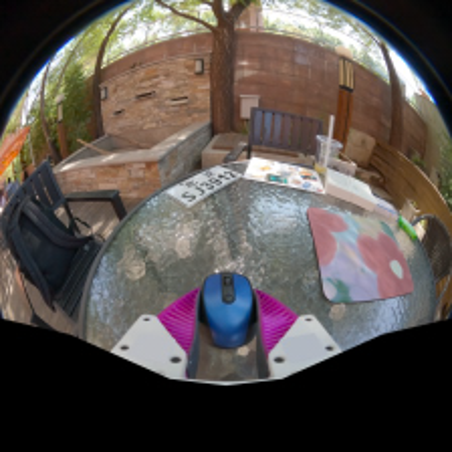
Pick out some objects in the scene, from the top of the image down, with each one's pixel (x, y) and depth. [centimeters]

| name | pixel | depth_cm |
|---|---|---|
| black chair | [287, 134] | 96.2 |
| plastic cup | [321, 158] | 44.4 |
| white book | [261, 170] | 45.0 |
| white book | [337, 184] | 36.7 |
| license plate | [192, 190] | 36.7 |
| floral mouse pad | [360, 259] | 23.1 |

